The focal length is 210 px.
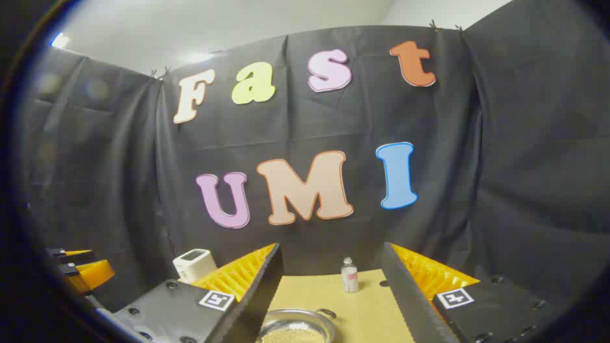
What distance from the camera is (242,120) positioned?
3.045ft

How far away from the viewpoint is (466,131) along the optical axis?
734 mm

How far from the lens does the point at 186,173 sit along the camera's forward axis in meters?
0.986

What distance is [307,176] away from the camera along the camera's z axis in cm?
88.6

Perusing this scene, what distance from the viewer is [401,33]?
2.578 feet

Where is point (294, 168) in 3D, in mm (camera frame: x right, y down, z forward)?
(-45, -15, 894)

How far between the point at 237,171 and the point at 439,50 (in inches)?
48.85

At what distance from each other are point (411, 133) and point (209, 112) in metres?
0.992

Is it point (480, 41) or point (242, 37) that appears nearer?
point (480, 41)

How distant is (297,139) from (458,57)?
3.225 feet

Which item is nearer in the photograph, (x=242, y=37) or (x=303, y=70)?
(x=303, y=70)

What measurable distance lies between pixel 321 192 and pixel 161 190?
948 mm

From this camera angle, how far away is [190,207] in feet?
3.239

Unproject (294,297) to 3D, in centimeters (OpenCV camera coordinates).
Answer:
(-6.5, 60.8, 73.3)

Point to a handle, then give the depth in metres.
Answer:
(327,312), 0.580 metres

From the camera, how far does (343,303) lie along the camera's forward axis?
2.129 ft

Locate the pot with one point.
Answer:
(295, 334)

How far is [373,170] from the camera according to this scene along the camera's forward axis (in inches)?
33.08

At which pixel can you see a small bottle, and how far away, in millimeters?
(349, 275), 693 millimeters
